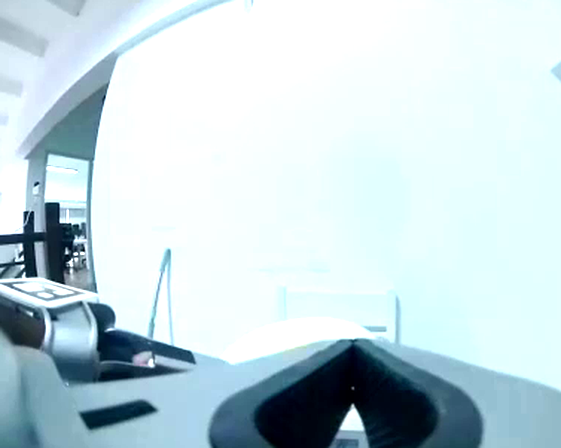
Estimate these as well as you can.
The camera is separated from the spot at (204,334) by eighty-seven centimetres.
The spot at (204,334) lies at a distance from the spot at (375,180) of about eighty-five centimetres.
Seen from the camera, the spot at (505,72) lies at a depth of forty-one centimetres.
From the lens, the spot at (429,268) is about fifty-three centimetres away.
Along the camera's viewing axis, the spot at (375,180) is sixty centimetres out.
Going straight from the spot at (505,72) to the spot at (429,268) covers seventy-three centimetres.
